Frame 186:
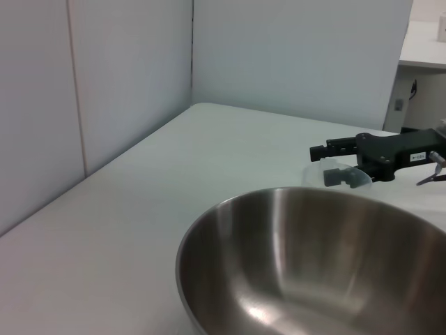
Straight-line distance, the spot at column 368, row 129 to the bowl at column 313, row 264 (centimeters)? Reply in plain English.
Around 45.6 centimetres, point to point.

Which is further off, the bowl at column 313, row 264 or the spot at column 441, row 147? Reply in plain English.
My answer is the spot at column 441, row 147.

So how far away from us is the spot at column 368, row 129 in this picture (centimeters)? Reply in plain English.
Somewhere near 78.2 centimetres.

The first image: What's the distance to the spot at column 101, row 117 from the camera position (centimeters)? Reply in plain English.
I'd estimate 59.4 centimetres.

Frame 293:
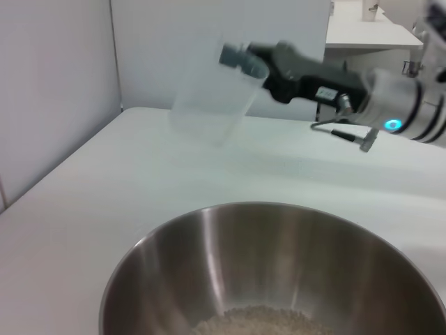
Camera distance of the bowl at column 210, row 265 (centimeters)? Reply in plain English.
Estimated at 37.7 centimetres.

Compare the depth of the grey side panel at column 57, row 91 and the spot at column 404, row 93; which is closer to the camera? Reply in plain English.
Going with the spot at column 404, row 93.

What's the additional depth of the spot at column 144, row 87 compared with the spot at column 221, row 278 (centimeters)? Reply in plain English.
46.5 centimetres.

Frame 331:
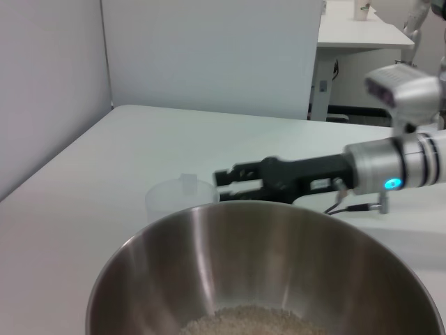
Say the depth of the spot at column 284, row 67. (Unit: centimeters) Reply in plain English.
That's 75.7 centimetres.

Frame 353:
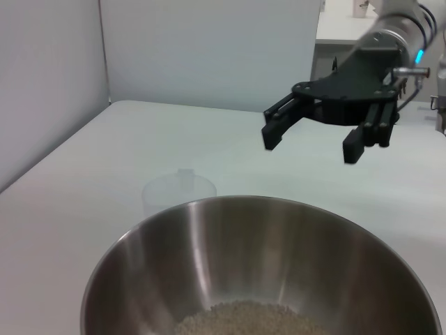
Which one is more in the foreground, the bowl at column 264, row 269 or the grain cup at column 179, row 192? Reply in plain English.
Pretty sure it's the bowl.

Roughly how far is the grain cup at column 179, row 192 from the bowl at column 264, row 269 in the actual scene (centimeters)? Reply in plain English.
Looks like 19.5 centimetres.

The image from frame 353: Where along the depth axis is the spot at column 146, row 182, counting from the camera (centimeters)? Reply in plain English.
56.5 centimetres.

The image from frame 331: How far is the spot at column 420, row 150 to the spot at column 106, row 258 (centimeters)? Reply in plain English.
My estimate is 33.7 centimetres.

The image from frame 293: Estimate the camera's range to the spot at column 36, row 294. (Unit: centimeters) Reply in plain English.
Roughly 40.4 centimetres.

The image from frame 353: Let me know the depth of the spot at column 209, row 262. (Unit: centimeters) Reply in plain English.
I'd say 37.5 centimetres.

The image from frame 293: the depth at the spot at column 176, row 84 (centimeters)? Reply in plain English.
I'd estimate 82.6 centimetres.

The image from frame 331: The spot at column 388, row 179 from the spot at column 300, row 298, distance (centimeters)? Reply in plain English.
About 16.0 centimetres, straight-line.

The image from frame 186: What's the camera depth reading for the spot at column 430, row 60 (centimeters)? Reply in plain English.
The spot at column 430, row 60 sits about 151.0 centimetres away.

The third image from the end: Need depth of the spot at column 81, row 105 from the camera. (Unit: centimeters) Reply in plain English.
70.7 centimetres from the camera.

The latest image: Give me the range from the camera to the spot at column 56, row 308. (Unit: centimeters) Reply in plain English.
37.5 centimetres.

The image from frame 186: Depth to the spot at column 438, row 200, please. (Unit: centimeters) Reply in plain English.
It's 56.1 centimetres away.

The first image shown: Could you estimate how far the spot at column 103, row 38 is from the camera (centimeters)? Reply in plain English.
The depth is 56.2 centimetres.

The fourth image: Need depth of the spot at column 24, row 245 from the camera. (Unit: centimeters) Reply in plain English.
It's roughly 44.7 centimetres from the lens.

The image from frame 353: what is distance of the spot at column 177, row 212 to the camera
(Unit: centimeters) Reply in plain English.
36.2 centimetres.

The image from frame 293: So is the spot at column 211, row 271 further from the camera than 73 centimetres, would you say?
No

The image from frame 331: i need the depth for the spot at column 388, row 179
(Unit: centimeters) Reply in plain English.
About 43.7 centimetres from the camera.

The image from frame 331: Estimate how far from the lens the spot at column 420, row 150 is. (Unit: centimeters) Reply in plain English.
Somewhere near 42.9 centimetres.

